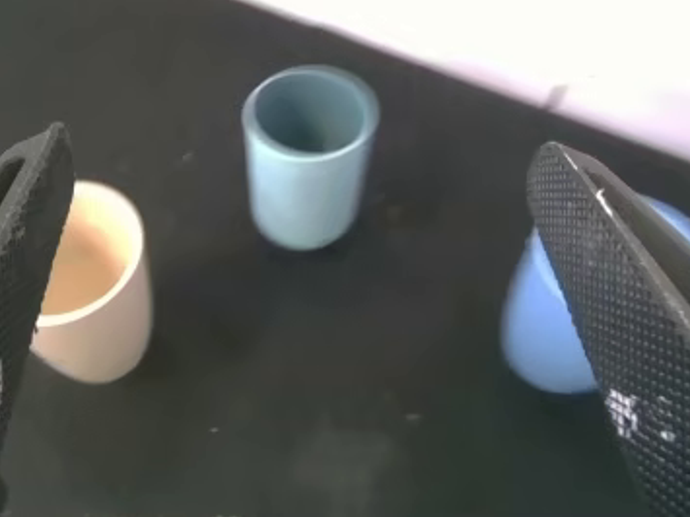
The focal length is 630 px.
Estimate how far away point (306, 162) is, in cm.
33.2
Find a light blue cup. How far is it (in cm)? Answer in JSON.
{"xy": [310, 109], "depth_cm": 38.7}
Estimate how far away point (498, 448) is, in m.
0.333
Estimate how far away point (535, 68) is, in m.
0.487
